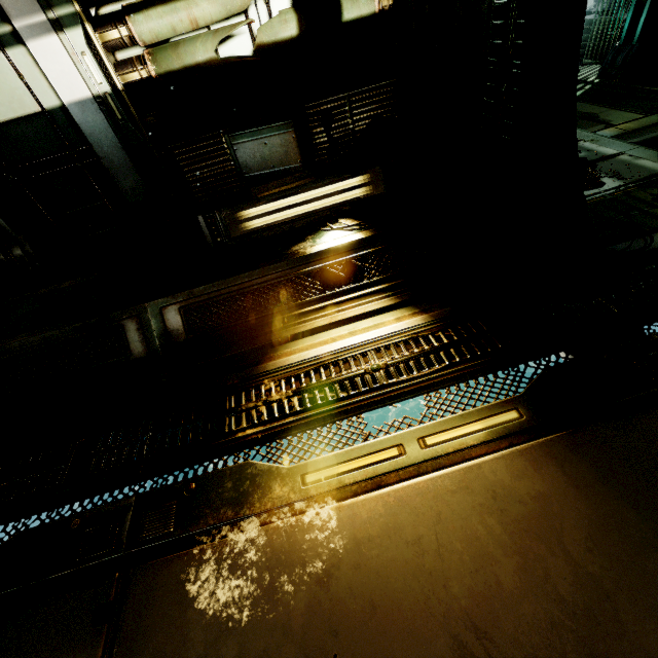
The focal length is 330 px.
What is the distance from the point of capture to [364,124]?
4164 mm

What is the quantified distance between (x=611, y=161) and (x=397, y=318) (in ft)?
11.8

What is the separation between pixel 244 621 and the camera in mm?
1609

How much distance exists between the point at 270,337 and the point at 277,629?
2.00 metres

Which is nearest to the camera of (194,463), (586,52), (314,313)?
(194,463)

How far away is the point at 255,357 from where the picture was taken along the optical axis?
288 cm

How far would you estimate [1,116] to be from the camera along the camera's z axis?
337cm

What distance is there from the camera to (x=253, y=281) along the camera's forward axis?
3.06 metres

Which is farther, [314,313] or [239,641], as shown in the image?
[314,313]

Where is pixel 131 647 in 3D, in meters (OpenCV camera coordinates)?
(-0.98, 1.58, 1.63)

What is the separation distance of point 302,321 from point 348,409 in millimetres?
1057

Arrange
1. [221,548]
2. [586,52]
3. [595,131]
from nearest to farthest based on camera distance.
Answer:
[221,548], [595,131], [586,52]

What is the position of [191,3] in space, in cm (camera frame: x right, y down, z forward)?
(-129, -307, 310)

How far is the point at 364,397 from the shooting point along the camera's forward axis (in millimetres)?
2326

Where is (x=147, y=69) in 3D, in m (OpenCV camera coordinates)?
(-1.85, -2.65, 3.36)

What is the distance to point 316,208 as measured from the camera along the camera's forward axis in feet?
11.3

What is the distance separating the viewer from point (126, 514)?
6.77ft

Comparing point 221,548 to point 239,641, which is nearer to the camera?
point 239,641

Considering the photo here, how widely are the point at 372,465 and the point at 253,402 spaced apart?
1.03 metres

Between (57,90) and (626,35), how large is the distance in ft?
39.0

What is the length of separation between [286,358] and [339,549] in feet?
4.79

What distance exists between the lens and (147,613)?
1714 mm

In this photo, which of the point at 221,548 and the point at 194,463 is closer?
the point at 221,548
